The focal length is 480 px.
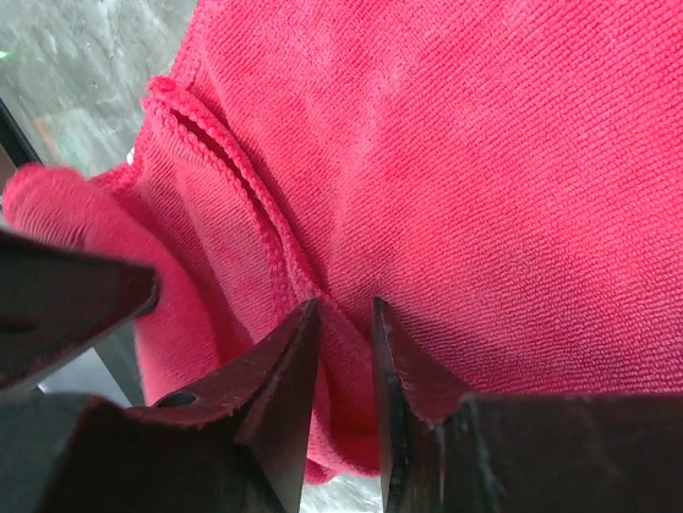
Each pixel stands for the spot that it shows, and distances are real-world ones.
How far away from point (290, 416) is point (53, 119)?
23.9cm

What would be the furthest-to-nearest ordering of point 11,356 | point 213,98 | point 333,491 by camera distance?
1. point 333,491
2. point 213,98
3. point 11,356

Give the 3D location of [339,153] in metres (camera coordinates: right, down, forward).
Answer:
(0.000, -0.027, 0.129)

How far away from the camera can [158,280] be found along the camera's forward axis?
6.18 inches

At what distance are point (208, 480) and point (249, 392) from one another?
0.03 meters

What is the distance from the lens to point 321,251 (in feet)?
0.48

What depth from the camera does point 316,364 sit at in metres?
0.15

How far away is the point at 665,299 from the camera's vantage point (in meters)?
0.09

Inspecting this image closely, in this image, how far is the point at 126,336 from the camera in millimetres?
330

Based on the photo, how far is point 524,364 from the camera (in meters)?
0.12

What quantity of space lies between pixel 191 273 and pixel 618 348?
0.459 ft

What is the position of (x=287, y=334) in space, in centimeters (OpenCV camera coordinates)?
(-1.3, 1.8, 11.5)

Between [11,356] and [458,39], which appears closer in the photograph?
[458,39]

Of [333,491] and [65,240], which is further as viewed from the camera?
[333,491]

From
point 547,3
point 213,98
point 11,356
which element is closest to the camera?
point 547,3

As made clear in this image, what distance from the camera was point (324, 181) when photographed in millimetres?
136

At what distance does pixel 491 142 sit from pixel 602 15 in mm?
31

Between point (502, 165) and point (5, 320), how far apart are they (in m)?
0.12

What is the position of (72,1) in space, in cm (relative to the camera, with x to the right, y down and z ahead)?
(-10.9, -10.4, 19.7)

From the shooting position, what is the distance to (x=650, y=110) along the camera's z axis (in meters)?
0.08

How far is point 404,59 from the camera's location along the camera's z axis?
10.5 cm

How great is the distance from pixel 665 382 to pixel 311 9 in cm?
11.6

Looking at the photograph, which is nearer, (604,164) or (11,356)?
(604,164)
